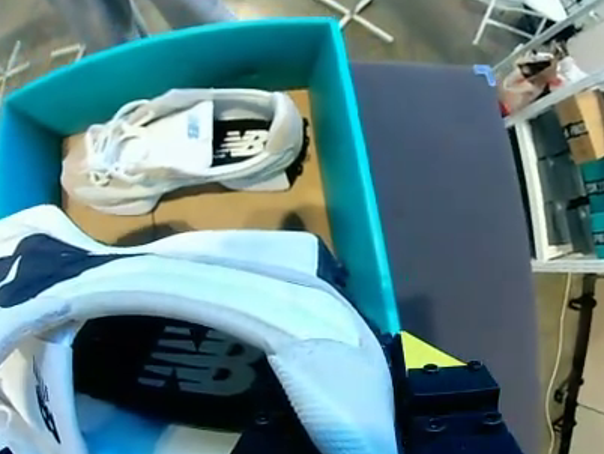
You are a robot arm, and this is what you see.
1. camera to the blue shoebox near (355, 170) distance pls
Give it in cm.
25.2
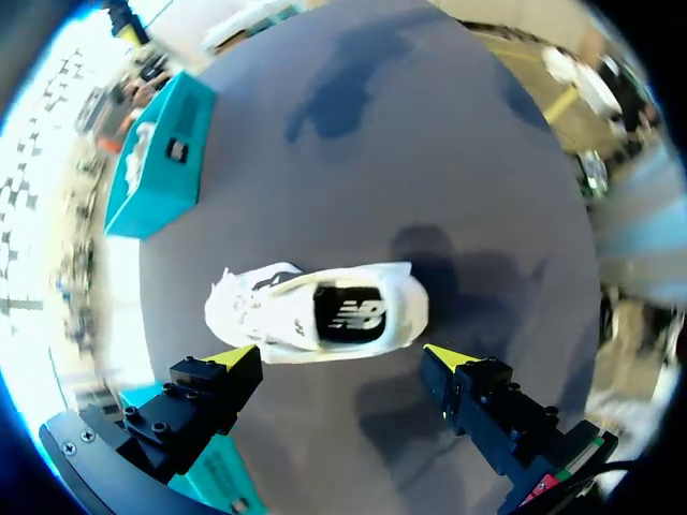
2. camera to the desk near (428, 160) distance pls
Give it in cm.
24.9
